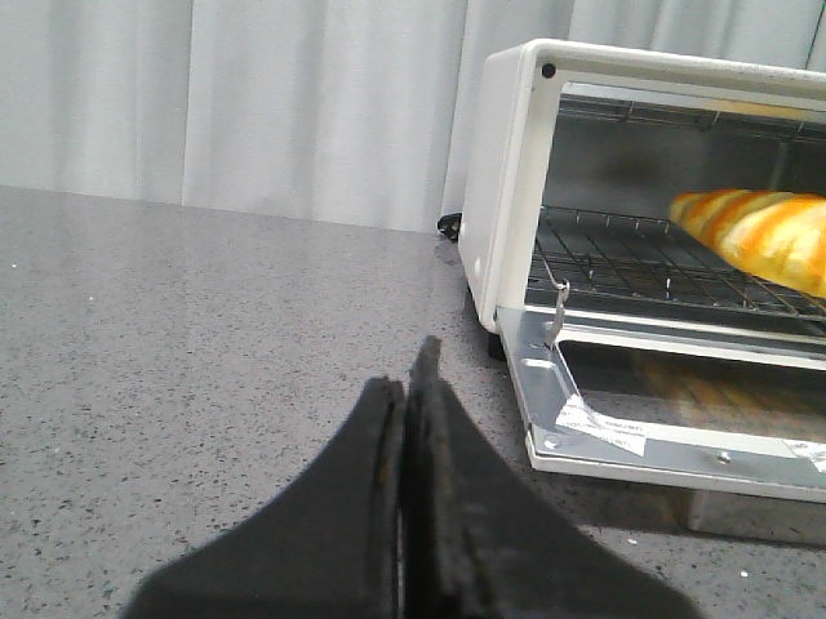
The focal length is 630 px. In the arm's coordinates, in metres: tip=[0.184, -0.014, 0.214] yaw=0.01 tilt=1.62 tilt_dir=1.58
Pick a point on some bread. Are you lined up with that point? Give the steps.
Bread: at (767, 232)
Spot straight below the gripper: (411, 464)
Error right in the image ≈ 0.223 m
Error up in the image ≈ 0.279 m
Image right, in the arm's axes = (cos(yaw), sin(yaw)) = (cos(0.01), sin(0.01)) = (1.000, 0.010)
Image up, in the arm's axes = (-sin(yaw), cos(yaw)) = (-0.010, 1.000)
Move = error right × image right + error up × image up = 0.223 × (1.000, 0.010) + 0.279 × (-0.010, 1.000) = (0.220, 0.281) m
New position = tip + move = (0.184, -0.014) + (0.220, 0.281) = (0.404, 0.267) m
Distance to move = √(0.220² + 0.281²) = 0.357 m
Lined up (within 0.02 m)? 0.357 ≥ 0.02, so no
